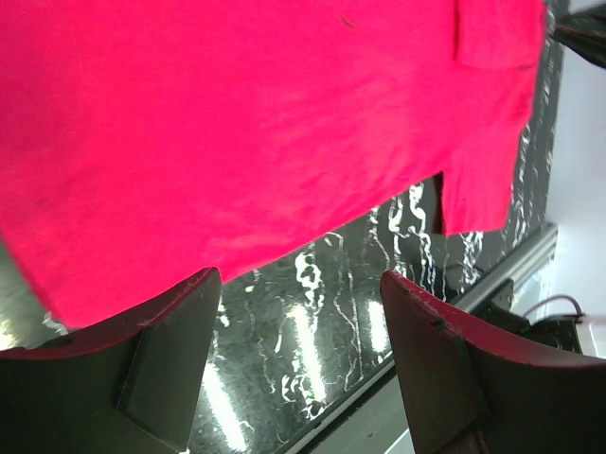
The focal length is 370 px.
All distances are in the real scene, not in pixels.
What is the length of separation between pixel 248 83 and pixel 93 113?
0.105 meters

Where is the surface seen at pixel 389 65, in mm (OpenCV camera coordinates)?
(81, -156, 348)

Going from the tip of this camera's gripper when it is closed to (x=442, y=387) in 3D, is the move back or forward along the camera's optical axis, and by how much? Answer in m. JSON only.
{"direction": "back", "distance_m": 0.065}

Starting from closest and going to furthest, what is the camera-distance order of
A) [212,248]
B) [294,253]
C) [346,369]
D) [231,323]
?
[212,248]
[231,323]
[294,253]
[346,369]

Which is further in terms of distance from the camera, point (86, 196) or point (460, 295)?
point (460, 295)

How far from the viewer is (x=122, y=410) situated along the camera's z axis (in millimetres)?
72

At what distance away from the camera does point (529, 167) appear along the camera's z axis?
61.4cm

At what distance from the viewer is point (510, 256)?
25.87 inches

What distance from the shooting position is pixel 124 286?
246mm

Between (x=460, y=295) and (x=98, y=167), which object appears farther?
(x=460, y=295)

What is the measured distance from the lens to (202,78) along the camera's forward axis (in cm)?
24.5

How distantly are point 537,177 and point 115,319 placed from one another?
72.7 centimetres

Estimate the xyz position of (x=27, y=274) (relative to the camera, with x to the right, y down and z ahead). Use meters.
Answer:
(-0.160, 0.026, 0.211)

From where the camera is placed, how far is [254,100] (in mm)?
273

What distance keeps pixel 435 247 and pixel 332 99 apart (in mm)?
262

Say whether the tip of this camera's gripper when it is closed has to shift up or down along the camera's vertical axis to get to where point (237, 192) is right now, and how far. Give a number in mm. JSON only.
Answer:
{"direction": "up", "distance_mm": 48}

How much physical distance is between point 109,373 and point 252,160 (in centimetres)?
23.1

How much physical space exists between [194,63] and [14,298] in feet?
0.587

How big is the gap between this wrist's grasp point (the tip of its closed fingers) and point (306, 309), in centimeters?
22.2

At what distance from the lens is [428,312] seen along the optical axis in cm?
9.7

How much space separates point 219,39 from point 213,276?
18.0 cm

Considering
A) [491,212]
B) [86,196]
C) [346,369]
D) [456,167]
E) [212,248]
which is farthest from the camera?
[491,212]

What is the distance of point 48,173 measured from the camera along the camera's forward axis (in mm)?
205

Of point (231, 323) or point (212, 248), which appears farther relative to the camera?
point (231, 323)

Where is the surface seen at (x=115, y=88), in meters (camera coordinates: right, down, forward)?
(-0.111, -0.084, 0.216)

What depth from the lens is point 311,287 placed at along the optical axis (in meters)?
0.360

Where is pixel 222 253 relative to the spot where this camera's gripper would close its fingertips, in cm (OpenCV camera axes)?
(-6.2, -0.2, 13.8)
